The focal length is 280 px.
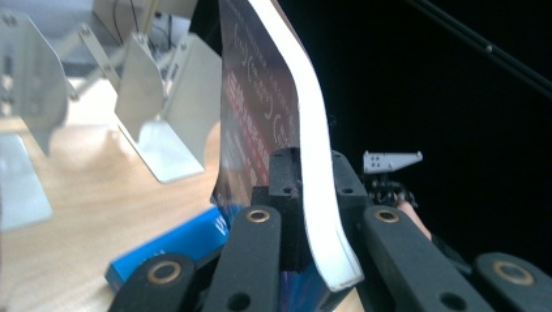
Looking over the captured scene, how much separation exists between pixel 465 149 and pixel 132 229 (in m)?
1.169

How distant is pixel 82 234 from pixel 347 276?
1.133 feet

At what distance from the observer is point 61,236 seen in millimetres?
302

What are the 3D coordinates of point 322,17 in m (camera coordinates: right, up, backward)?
(0.224, 0.660, -1.342)

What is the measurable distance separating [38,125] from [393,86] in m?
1.180

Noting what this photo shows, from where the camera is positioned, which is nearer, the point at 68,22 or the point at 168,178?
the point at 168,178

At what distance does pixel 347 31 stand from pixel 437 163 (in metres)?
0.689

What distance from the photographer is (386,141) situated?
124.8 cm

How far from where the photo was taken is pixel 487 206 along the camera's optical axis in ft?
3.545

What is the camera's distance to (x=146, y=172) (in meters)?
0.421

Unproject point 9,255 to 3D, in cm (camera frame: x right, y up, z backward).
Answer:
(-25.4, -9.4, -26.9)

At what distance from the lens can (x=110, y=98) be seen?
0.492 m

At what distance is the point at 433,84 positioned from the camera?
3.581 ft

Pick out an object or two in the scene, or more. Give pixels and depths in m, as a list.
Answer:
- white page block (312, 161): 0.086 m

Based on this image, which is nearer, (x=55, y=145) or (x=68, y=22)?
(x=55, y=145)

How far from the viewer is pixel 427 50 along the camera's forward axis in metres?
1.078

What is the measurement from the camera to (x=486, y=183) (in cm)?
106.5

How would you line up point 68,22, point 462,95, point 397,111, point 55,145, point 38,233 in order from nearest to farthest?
point 38,233, point 55,145, point 462,95, point 397,111, point 68,22
